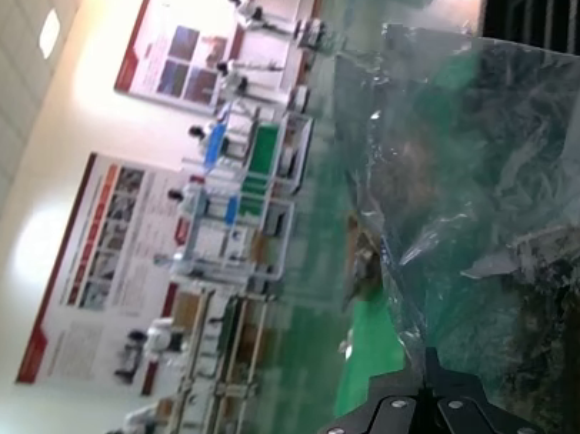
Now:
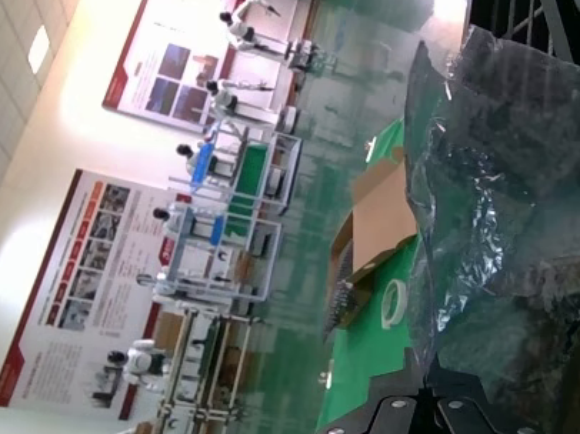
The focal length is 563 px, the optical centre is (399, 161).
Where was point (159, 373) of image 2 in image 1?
[178, 350]
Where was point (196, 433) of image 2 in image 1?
[216, 408]
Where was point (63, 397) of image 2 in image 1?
[86, 375]
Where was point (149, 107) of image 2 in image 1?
[160, 90]
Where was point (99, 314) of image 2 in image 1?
[118, 294]
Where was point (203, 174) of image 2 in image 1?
[216, 156]
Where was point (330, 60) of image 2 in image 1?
[339, 39]
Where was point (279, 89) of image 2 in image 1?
[289, 68]
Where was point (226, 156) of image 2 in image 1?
[238, 137]
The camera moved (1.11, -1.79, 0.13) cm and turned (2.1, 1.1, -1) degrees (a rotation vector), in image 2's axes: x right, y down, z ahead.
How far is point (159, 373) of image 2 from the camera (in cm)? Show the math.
Same point in image 1: (178, 350)
Lens distortion: small
With the camera's turn undone = (178, 350) rotated by (-2.1, -1.1, 1) degrees = (159, 371)
Parallax in y = 371 - 373 = -2 px, too small to triangulate
Depth by eye ≈ 598.1 cm
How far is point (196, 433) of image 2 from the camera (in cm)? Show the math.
Same point in image 1: (216, 408)
Lens distortion: small
With the camera's turn undone = (216, 408) rotated by (-2.1, -1.1, 1) degrees = (196, 431)
Parallax in y = 431 - 433 = -2 px, too small to triangulate
Depth by eye ≈ 589.4 cm
